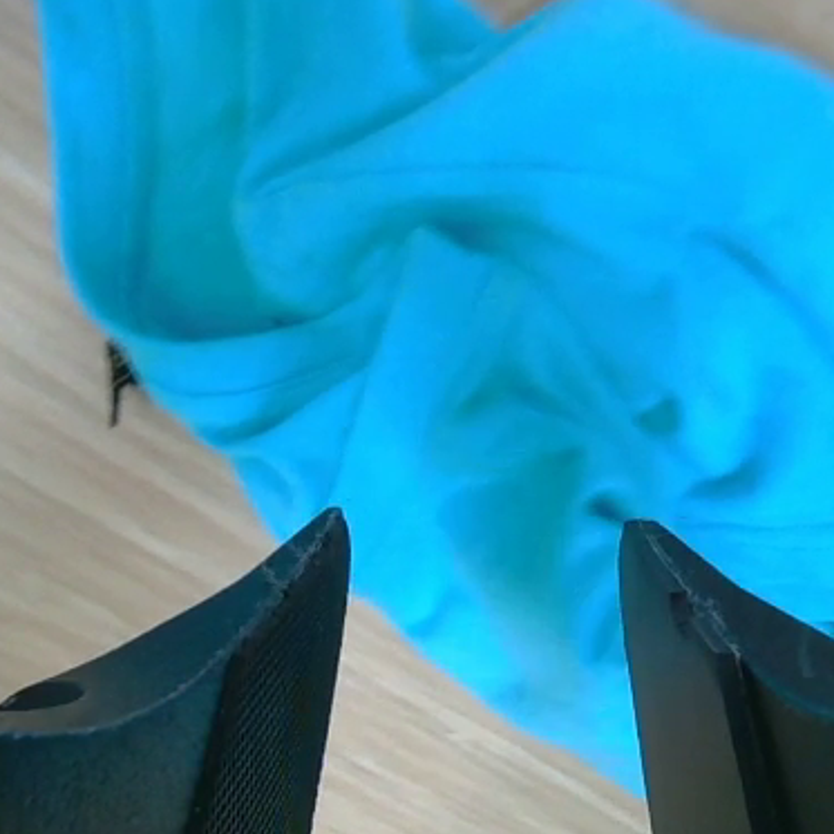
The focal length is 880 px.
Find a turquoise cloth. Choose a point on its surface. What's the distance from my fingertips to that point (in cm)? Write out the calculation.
Where the fingertips would meet: at (489, 539), depth ≈ 14.9 cm
Turquoise cloth: at (495, 291), depth ≈ 20.6 cm
Forward = object depth − fingertip depth = 20.6 − 14.9 = 5.7 cm
Right of the fingertips ≈ 0.0 cm
Down from the fingertips ≈ -5.1 cm
Total distance = √(forward² + right² + down²) = √(5.7² + 0.0² + (-5.1)²) = 7.6 cm
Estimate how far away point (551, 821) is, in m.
0.271
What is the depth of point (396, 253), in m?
0.198
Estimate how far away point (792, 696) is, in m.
0.074
